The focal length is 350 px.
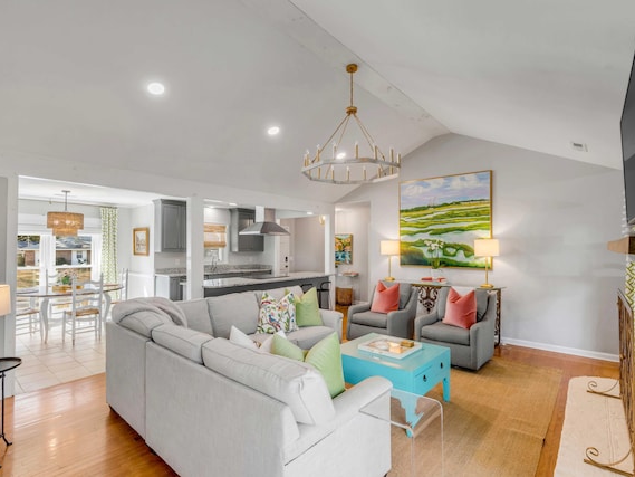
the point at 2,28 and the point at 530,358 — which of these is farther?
the point at 530,358

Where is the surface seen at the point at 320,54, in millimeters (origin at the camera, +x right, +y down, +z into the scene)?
(31, -1763, 3343)

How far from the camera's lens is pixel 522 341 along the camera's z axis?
4.96 m

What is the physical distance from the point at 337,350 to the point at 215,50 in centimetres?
269

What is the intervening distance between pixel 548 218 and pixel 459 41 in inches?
140

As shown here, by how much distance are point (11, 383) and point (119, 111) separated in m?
2.79

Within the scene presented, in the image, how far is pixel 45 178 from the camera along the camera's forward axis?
3543 millimetres

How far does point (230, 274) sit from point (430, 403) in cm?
562

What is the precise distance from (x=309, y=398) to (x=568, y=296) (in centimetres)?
457

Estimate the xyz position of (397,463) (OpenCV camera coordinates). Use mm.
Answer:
(524, 1465, 2280)

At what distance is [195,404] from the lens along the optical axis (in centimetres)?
188

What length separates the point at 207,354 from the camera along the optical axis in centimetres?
190

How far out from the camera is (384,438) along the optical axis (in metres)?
2.02

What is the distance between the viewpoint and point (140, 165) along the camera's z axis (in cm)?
419

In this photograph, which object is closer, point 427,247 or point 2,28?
point 2,28

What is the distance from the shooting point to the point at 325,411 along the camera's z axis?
1575 millimetres

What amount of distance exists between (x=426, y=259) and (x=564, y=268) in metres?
1.85

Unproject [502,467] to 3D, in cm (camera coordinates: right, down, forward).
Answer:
(118, 146, 224)

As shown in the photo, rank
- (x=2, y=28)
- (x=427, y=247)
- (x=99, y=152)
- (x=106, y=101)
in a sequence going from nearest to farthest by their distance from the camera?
1. (x=2, y=28)
2. (x=106, y=101)
3. (x=99, y=152)
4. (x=427, y=247)

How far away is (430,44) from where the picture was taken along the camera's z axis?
238 cm

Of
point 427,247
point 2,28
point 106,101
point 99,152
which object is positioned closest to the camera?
point 2,28

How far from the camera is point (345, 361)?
295 cm

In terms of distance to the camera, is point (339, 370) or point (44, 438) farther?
point (44, 438)
